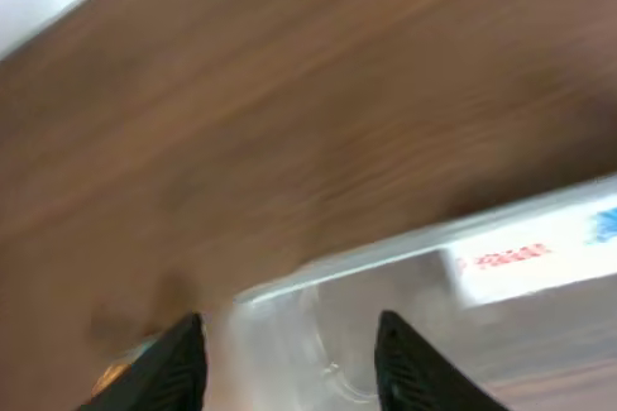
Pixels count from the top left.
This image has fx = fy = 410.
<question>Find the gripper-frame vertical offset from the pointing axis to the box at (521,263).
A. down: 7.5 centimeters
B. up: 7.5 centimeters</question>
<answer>A</answer>
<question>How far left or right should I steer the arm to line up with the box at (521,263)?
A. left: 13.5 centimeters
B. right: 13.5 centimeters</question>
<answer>B</answer>
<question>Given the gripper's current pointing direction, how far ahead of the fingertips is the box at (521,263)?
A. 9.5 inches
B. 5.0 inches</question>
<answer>B</answer>
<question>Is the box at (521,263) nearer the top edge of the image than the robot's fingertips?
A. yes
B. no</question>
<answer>A</answer>
